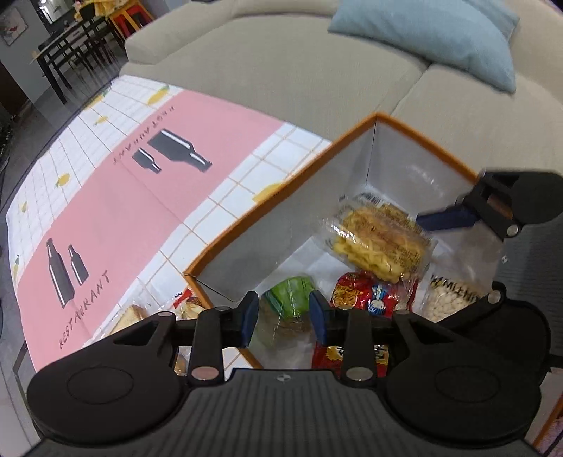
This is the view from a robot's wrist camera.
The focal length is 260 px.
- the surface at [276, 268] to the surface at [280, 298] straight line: 47mm
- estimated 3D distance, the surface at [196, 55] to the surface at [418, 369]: 781mm
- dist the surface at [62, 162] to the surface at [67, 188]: 144mm
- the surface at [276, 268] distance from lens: 272mm
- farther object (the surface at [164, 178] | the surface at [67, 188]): the surface at [67, 188]
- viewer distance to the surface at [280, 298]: 231mm
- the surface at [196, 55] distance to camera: 567mm
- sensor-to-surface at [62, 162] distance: 487mm
